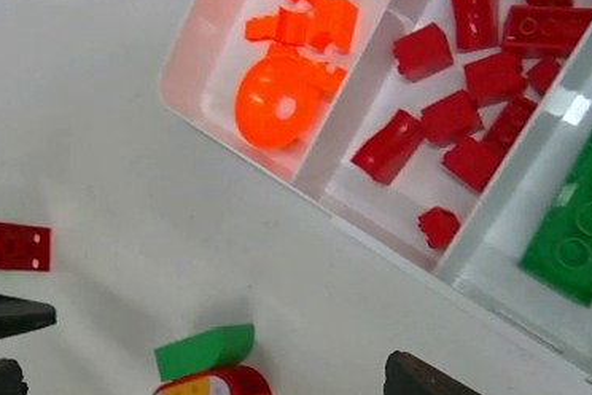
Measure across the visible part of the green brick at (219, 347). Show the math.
True size ≈ 5.4 cm
Edges: (158, 363), (254, 339)
Size in the image = √((254 − 158)² + (363 − 339)²) = 99 px
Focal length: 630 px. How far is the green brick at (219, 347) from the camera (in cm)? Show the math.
Depth = focal length × true size / size in the image = 630 × 5.4 / 99 = 34.4 cm
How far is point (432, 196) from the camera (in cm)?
28.5
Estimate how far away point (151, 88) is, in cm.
39.1
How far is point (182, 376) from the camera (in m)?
0.337
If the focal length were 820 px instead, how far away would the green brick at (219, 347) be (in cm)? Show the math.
Depth = focal length × true size / size in the image = 820 × 5.4 / 99 = 44.7 cm
